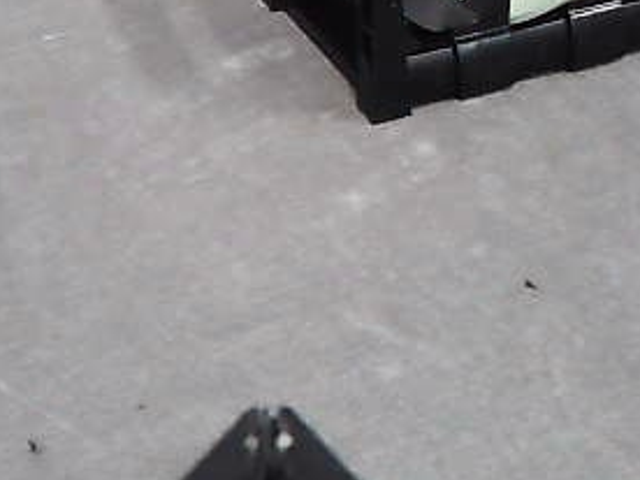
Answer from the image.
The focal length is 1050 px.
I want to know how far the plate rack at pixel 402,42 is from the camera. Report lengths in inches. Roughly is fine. 15 inches.
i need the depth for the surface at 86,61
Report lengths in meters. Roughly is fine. 0.43 meters.
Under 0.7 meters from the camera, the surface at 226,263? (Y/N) Y.
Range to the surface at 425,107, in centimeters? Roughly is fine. 39 centimeters.
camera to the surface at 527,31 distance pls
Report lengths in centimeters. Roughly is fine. 39 centimeters.
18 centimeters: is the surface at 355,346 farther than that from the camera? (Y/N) Y.
